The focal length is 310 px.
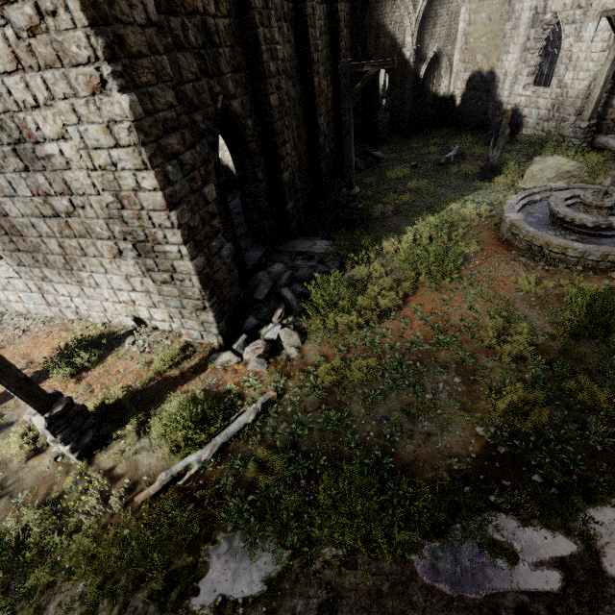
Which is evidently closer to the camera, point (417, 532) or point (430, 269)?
point (417, 532)

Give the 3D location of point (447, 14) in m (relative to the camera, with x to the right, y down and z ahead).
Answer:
(8.69, -18.18, 19.11)

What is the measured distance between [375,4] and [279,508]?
2448cm

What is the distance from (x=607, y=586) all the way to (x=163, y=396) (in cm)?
719

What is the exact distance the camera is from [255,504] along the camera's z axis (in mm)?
4676

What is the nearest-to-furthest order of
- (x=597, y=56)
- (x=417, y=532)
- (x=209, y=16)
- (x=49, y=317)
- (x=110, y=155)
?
(x=417, y=532) → (x=110, y=155) → (x=209, y=16) → (x=49, y=317) → (x=597, y=56)

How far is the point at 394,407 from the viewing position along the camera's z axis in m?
5.48

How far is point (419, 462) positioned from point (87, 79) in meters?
7.21

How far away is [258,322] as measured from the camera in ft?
24.0

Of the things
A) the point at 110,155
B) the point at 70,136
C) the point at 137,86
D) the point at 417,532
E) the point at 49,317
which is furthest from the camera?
the point at 49,317

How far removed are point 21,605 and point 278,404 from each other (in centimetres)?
435

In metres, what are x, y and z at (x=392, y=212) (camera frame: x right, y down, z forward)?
(3.23, -3.60, 11.69)

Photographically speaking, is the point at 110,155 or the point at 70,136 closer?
the point at 110,155

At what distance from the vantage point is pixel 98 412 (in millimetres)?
6395

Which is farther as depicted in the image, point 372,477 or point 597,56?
point 597,56

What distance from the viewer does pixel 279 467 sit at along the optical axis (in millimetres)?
4965

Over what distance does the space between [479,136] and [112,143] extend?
21.0m

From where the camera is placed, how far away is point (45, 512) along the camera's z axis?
501cm

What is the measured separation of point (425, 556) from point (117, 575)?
13.6ft

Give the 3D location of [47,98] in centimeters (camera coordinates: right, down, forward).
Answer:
(-380, -306, 450)

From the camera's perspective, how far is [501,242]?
8.83m

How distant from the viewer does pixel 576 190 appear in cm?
885

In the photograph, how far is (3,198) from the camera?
6691 mm
